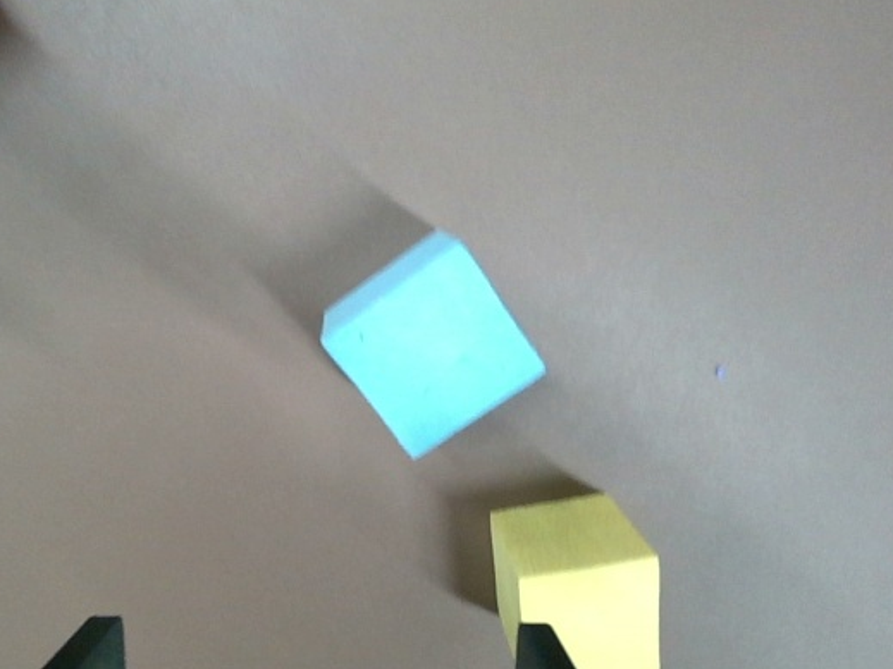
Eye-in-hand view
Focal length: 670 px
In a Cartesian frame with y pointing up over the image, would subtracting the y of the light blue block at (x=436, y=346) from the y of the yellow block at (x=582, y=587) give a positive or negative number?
negative

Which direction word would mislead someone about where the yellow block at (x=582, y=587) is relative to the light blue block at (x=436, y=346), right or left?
left

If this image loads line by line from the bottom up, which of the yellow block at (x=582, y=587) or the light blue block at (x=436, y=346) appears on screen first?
the yellow block

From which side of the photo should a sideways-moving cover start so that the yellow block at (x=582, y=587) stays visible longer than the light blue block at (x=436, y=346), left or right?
left

